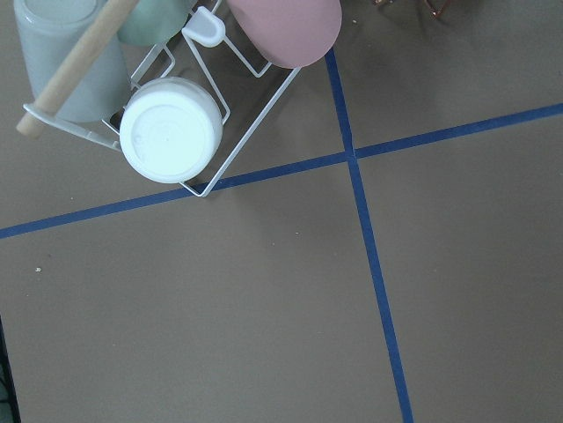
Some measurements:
the point at x=294, y=322 camera range = 40.6 cm
the point at x=439, y=400 depth estimate = 39.2 cm
camera range to the point at x=72, y=265 = 42.9 cm
the point at x=7, y=304 depth from viewpoint = 43.6 cm
